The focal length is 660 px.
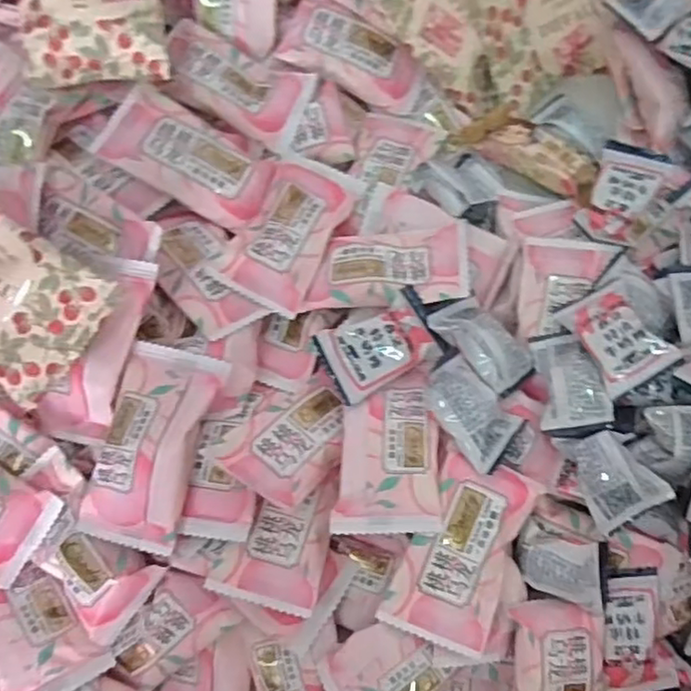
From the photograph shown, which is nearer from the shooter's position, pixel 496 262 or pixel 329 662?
pixel 329 662

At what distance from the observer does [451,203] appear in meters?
0.291

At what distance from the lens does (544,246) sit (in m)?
0.279

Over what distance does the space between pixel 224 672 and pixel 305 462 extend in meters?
0.092

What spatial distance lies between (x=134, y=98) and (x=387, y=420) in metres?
0.178

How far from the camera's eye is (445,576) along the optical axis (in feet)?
0.772

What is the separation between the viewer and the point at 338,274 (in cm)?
28.5

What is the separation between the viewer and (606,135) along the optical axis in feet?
1.035

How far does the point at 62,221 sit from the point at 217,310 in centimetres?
7.3

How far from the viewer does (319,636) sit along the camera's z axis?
0.837 feet

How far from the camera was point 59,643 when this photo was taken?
0.265 metres

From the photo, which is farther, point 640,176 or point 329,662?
point 640,176

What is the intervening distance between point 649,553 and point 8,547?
24.6cm

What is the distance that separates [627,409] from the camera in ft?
0.805

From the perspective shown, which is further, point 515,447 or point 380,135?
point 380,135

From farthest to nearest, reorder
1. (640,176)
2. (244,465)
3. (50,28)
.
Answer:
1. (50,28)
2. (640,176)
3. (244,465)

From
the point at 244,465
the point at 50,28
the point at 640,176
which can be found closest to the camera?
the point at 244,465

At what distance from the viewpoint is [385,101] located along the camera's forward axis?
0.327 m

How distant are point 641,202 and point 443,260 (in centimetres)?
8.7

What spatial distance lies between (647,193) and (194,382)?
0.201 meters

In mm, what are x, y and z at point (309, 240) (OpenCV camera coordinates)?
(-13, -44, 292)

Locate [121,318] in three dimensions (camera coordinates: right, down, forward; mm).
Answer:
(-83, -9, 271)

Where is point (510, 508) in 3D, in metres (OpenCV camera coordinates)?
(0.061, 0.060, 0.233)
